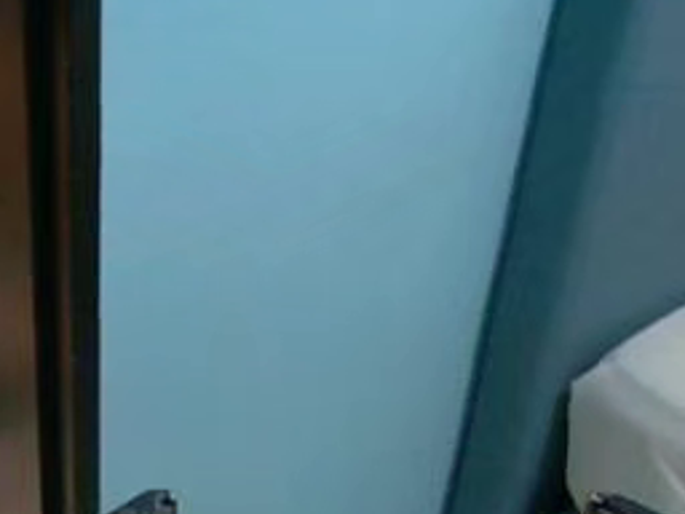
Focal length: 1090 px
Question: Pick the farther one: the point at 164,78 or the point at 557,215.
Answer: the point at 557,215

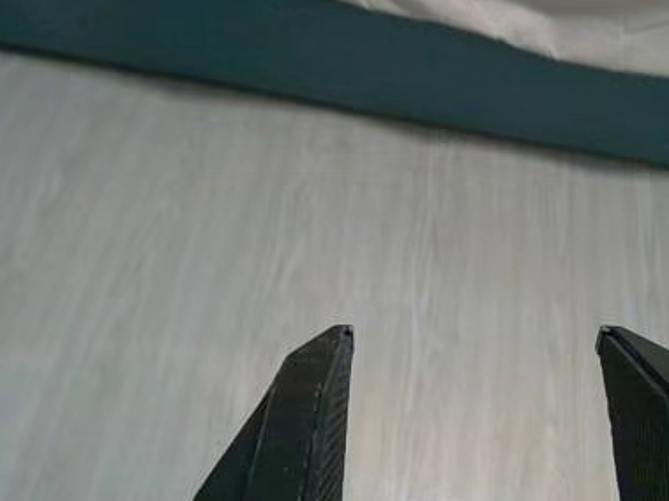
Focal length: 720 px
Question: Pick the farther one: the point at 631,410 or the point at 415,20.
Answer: the point at 415,20

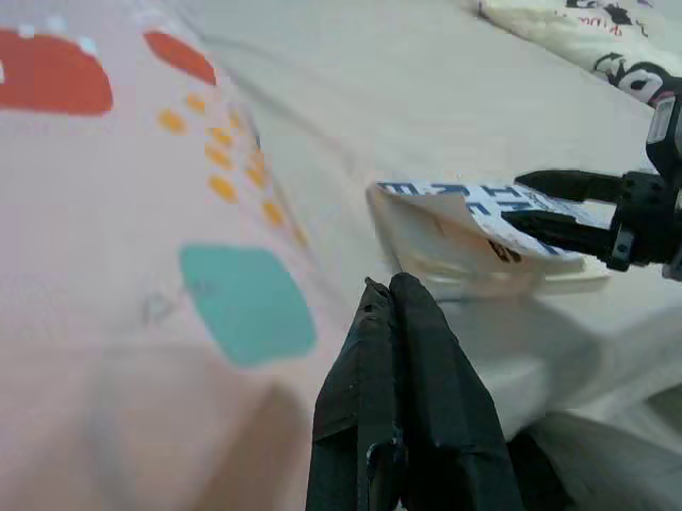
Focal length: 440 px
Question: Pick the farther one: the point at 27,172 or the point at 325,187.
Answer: the point at 325,187

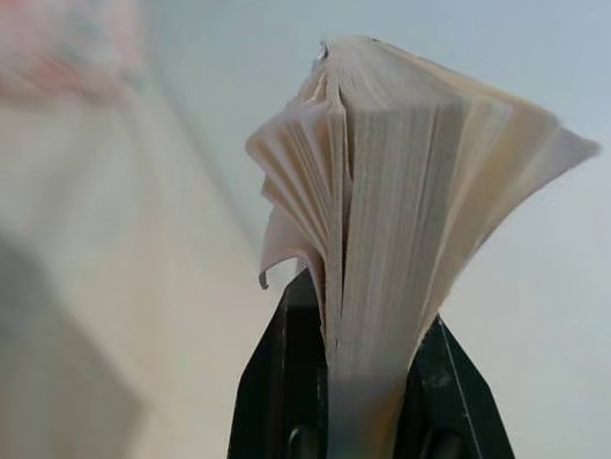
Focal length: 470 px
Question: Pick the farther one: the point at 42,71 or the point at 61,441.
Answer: the point at 42,71

